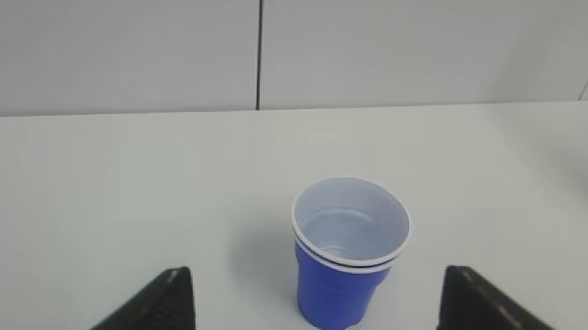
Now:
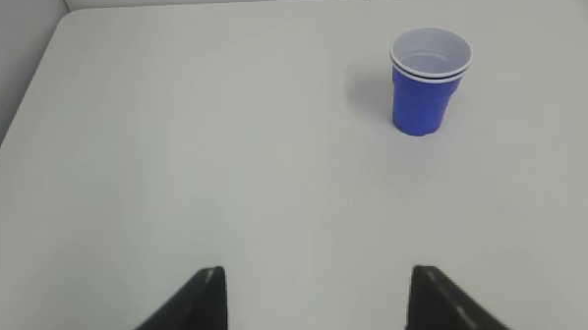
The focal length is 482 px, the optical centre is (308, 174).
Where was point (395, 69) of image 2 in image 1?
[301, 248]
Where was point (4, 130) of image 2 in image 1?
out of view
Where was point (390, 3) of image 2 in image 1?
[286, 119]
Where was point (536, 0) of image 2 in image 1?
[455, 120]
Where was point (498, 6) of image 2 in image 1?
[414, 127]
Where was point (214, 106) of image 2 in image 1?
[5, 292]
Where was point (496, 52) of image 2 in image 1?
[421, 189]
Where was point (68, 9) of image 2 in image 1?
out of view
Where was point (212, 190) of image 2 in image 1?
out of view
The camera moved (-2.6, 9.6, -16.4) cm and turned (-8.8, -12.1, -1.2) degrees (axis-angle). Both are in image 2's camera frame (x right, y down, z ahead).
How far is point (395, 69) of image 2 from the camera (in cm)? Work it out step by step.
Match in image 1: (301, 248)
Lens distortion: small
With the camera's turn undone = (301, 248) rotated by (8.8, 12.1, 1.2) degrees = (403, 175)
Disparity in y = 175 − 69 = 106 px
Pixels from centre = 175 − 174 = 1 px
Depth = (focal length × move down − pixels from centre × move ahead) / disparity = (482 × 9.6 − 1 × (-16.4)) / 106 = (4627.2 − (-16.4)) / 106 = 4643.6 / 106 = 43.8 cm
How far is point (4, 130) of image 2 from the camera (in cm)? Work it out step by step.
Match in image 1: out of view, so can't triangulate
Depth by eye ≈ 53.5 cm
